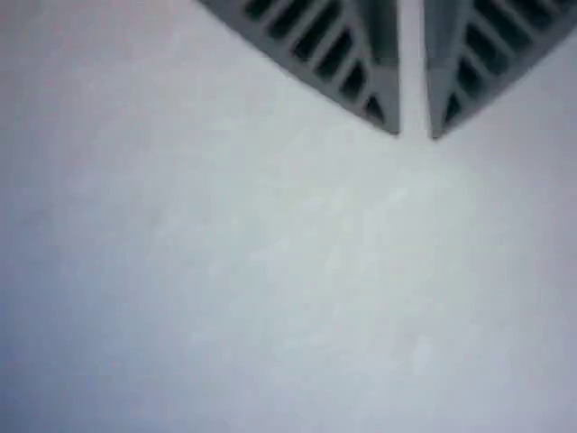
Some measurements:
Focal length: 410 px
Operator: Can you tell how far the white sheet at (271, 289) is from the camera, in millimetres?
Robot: The depth is 168 millimetres.
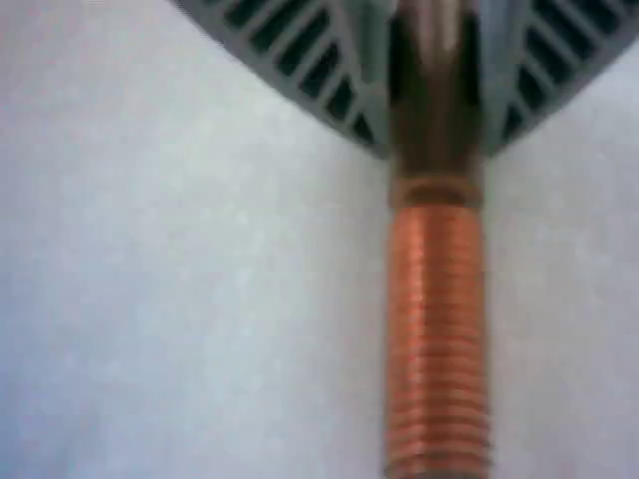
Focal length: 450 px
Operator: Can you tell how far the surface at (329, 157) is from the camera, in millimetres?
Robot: The depth is 107 millimetres.
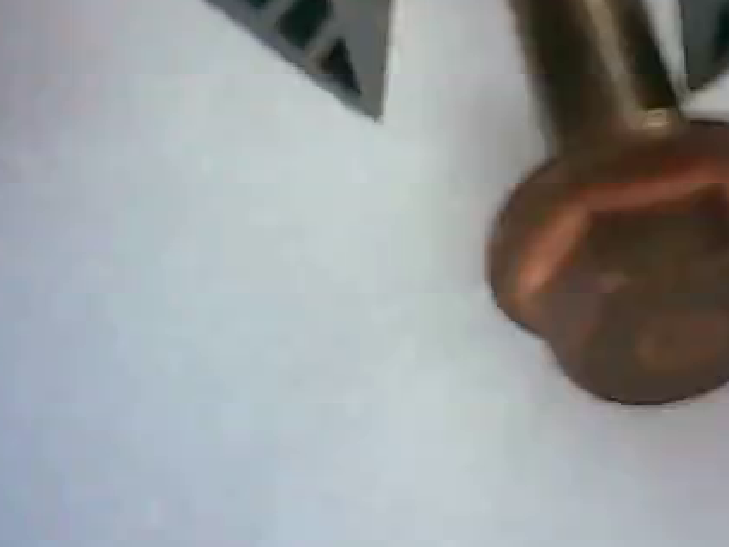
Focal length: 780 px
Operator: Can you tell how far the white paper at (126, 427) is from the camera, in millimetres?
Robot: The depth is 162 millimetres.
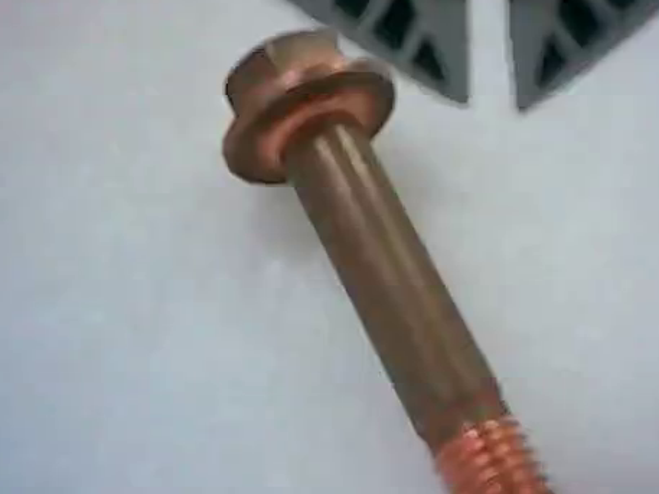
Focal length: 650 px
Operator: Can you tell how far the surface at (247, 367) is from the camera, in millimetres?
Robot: The depth is 200 millimetres.
